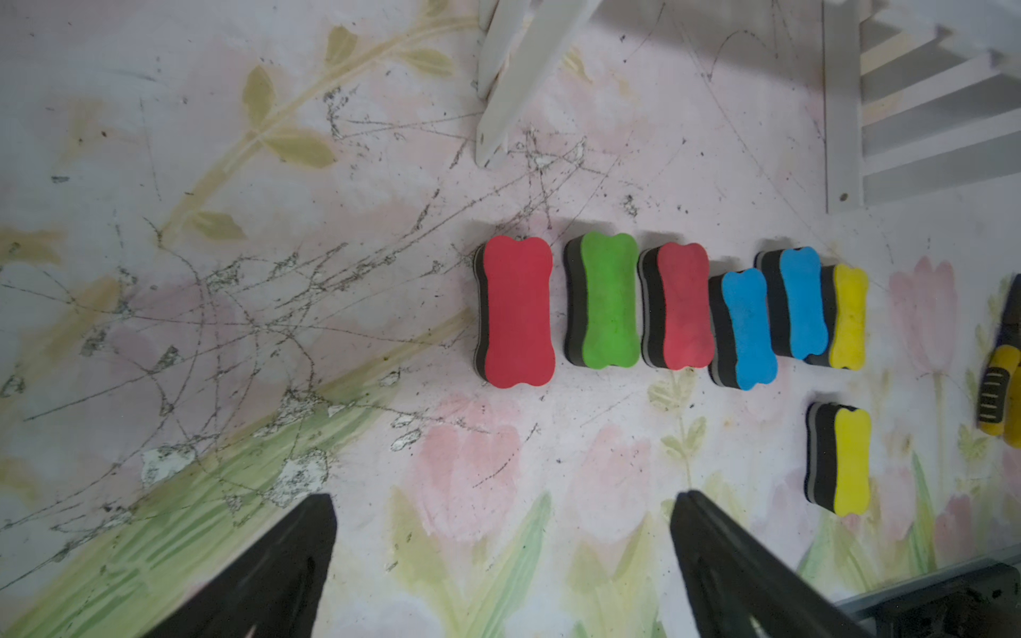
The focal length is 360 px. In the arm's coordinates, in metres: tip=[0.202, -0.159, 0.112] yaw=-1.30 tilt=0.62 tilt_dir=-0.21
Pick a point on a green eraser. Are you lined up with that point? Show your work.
Green eraser: pixel (601, 260)
Going straight down, the gripper lands at: (445, 428)
Gap right in the picture ≈ 0.081 m
Gap up in the picture ≈ 0.083 m
Picture right, in the arm's axes = (cos(yaw), sin(yaw)) = (cos(-1.30), sin(-1.30)) = (0.267, -0.964)
Picture up, in the arm's axes = (-sin(yaw), cos(yaw)) = (0.964, 0.267)
Move = gap right × picture right + gap up × picture up = 0.081 × (0.267, -0.964) + 0.083 × (0.964, 0.267) = (0.102, -0.056) m
Goal = tip + move = (0.202, -0.159) + (0.102, -0.056) = (0.304, -0.215) m
Length of the move = √(0.102² + (-0.056)²) = 0.116 m
Lined up (within 0.02 m)? 0.116 ≥ 0.02, so no
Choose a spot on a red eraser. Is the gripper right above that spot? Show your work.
Red eraser: pixel (516, 357)
Going straight down, the gripper lands at: (445, 428)
Gap right in the picture ≈ 0.031 m
Gap up in the picture ≈ 0.035 m
Picture right, in the arm's axes = (cos(yaw), sin(yaw)) = (cos(-1.30), sin(-1.30)) = (0.267, -0.964)
Picture up, in the arm's axes = (-sin(yaw), cos(yaw)) = (0.964, 0.267)
Move = gap right × picture right + gap up × picture up = 0.031 × (0.267, -0.964) + 0.035 × (0.964, 0.267) = (0.042, -0.021) m
Goal = tip + move = (0.202, -0.159) + (0.042, -0.021) = (0.244, -0.180) m
Length of the move = √(0.042² + (-0.021)²) = 0.047 m
Lined up (within 0.02 m)? 0.047 ≥ 0.02, so no
